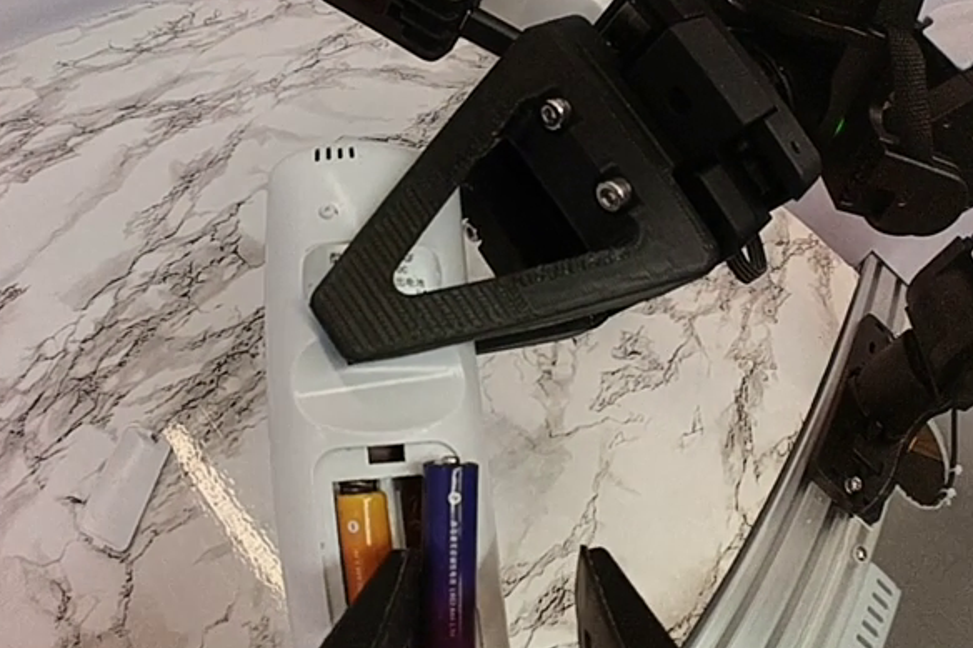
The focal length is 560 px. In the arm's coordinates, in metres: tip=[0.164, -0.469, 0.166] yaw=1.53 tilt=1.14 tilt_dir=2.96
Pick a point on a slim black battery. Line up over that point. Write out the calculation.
Slim black battery: pixel (450, 538)
Spot straight below the gripper: (487, 582)
Gap right in the image ≈ -0.009 m
Gap up in the image ≈ 0.005 m
Image right, in the arm's axes = (cos(yaw), sin(yaw)) = (cos(1.53), sin(1.53)) = (0.041, 0.999)
Image up, in the arm's axes = (-sin(yaw), cos(yaw)) = (-0.999, 0.041)
Move = gap right × image right + gap up × image up = -0.009 × (0.041, 0.999) + 0.005 × (-0.999, 0.041) = (-0.005, -0.009) m
Goal = tip + move = (0.164, -0.469) + (-0.005, -0.009) = (0.159, -0.478) m
Distance to move = √((-0.005)² + (-0.009)²) = 0.010 m
Lined up already (within 0.02 m)? 0.010 < 0.02, so yes
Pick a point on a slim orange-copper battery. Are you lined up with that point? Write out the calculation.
Slim orange-copper battery: pixel (359, 535)
Spot straight below the gripper: (487, 582)
Gap right in the image ≈ -0.025 m
Gap up in the image ≈ 0.006 m
Image right, in the arm's axes = (cos(yaw), sin(yaw)) = (cos(1.53), sin(1.53)) = (0.041, 0.999)
Image up, in the arm's axes = (-sin(yaw), cos(yaw)) = (-0.999, 0.041)
Move = gap right × image right + gap up × image up = -0.025 × (0.041, 0.999) + 0.006 × (-0.999, 0.041) = (-0.007, -0.025) m
Goal = tip + move = (0.164, -0.469) + (-0.007, -0.025) = (0.157, -0.494) m
Distance to move = √((-0.007)² + (-0.025)²) = 0.026 m
Lined up (within 0.02 m)? 0.026 ≥ 0.02, so no
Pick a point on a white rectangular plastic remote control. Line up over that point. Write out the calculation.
White rectangular plastic remote control: pixel (374, 405)
Spot straight below the gripper: (487, 582)
Gap right in the image ≈ -0.025 m
Gap up in the image ≈ 0.029 m
Image right, in the arm's axes = (cos(yaw), sin(yaw)) = (cos(1.53), sin(1.53)) = (0.041, 0.999)
Image up, in the arm's axes = (-sin(yaw), cos(yaw)) = (-0.999, 0.041)
Move = gap right × image right + gap up × image up = -0.025 × (0.041, 0.999) + 0.029 × (-0.999, 0.041) = (-0.030, -0.024) m
Goal = tip + move = (0.164, -0.469) + (-0.030, -0.024) = (0.134, -0.493) m
Distance to move = √((-0.030)² + (-0.024)²) = 0.038 m
Lined up already (within 0.02 m)? 0.038 ≥ 0.02, so no
